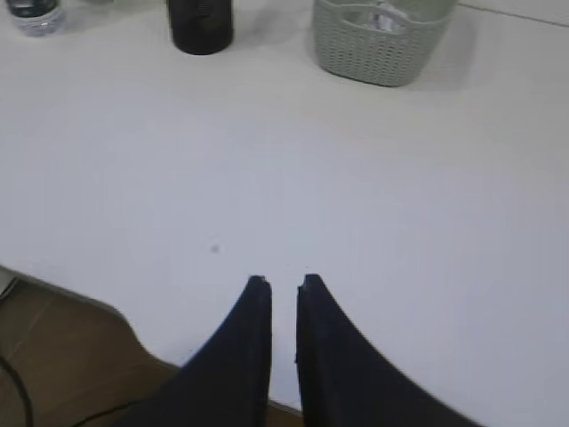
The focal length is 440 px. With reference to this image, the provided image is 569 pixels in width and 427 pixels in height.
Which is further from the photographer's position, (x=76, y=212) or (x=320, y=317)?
(x=76, y=212)

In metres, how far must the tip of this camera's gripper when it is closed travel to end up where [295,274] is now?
0.246

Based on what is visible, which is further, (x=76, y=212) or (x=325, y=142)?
(x=325, y=142)

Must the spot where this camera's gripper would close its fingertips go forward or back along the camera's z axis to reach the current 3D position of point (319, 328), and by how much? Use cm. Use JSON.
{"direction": "back", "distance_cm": 3.3}

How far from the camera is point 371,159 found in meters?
0.444

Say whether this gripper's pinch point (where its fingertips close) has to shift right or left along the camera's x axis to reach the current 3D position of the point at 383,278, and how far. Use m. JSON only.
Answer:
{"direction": "right", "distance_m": 0.082}

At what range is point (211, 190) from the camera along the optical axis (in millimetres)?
414

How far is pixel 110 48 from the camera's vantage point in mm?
545

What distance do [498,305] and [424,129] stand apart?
20.3 cm

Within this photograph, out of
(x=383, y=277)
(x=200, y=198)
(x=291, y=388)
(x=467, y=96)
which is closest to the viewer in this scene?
(x=291, y=388)

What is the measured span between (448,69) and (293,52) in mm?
192

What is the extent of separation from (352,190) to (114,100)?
0.923 ft

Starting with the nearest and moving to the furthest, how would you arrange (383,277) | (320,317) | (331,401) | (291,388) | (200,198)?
(331,401), (320,317), (291,388), (383,277), (200,198)

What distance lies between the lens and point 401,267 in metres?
0.370

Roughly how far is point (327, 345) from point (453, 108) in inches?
18.49

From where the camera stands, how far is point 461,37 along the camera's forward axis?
58.3cm

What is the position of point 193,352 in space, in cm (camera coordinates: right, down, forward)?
(-6.9, 11.5, 32.4)

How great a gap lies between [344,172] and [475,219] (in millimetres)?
127

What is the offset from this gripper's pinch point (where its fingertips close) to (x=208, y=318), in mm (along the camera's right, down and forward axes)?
(-60, 69, 219)

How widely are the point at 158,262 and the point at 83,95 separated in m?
0.240

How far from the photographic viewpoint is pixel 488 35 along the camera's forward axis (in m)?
0.587

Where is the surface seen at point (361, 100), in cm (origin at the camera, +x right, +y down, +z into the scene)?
(8.6, -10.9, 50.0)

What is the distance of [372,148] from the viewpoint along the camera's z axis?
0.454m

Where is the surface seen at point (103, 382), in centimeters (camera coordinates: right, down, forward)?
(-35.9, 36.3, 86.2)

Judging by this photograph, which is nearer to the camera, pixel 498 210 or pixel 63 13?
pixel 498 210

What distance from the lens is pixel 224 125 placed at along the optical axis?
1.535ft

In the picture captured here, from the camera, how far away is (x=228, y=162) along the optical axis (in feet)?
1.430
